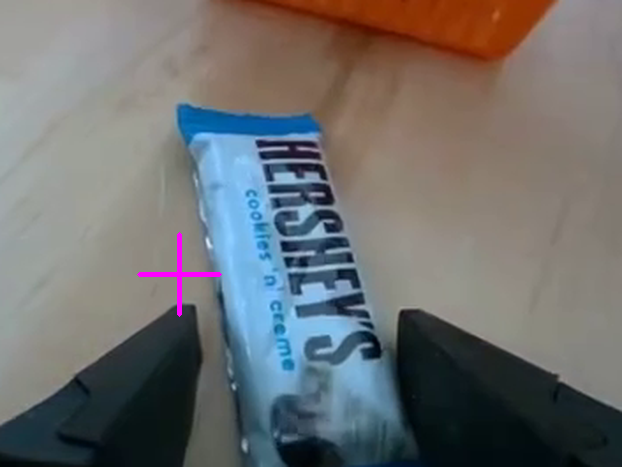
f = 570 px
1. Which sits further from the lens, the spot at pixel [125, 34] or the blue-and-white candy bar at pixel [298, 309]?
Probably the spot at pixel [125, 34].
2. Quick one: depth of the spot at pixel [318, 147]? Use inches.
The camera is 4.6 inches from the spot at pixel [318, 147].
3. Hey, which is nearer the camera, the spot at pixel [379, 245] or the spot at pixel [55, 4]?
The spot at pixel [379, 245].
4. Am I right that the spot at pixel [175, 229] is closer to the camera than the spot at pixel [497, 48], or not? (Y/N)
Y
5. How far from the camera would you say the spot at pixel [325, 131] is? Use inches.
It's about 4.9 inches away.
